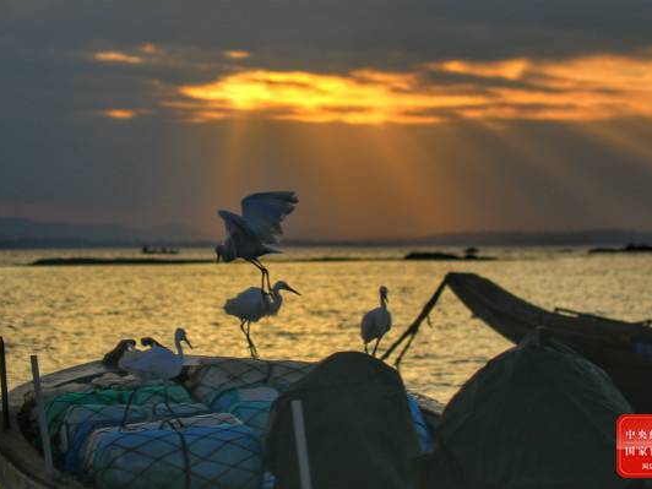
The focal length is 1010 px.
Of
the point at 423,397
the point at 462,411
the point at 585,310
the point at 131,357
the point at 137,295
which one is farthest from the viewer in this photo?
the point at 137,295

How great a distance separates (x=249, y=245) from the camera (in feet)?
38.6

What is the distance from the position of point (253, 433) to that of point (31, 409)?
12.4 ft

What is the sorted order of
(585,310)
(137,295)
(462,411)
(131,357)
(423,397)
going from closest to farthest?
(462,411) → (131,357) → (423,397) → (585,310) → (137,295)

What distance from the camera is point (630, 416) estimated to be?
6.93 meters

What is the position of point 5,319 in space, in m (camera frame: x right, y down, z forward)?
(-16.53, 3.86, 52.18)

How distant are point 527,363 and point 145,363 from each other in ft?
11.7

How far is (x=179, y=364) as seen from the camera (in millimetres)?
9098

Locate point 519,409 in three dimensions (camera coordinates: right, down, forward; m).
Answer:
(1.30, 1.12, 6.83)

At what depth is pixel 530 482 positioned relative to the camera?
6.57 metres

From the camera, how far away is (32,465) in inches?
352

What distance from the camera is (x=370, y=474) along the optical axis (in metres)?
7.04

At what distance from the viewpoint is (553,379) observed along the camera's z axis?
694cm

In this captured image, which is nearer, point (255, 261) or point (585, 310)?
point (255, 261)

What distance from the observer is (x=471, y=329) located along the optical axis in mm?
44766

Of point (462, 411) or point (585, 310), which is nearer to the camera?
point (462, 411)

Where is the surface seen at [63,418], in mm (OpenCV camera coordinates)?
(-2402, 1590, 9244)

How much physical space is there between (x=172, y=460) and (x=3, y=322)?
148ft

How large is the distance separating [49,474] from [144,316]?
1846 inches

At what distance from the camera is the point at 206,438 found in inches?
303

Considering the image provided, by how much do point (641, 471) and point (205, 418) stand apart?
350cm

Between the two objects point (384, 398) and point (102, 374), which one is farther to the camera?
point (102, 374)

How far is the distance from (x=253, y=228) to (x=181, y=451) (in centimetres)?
450
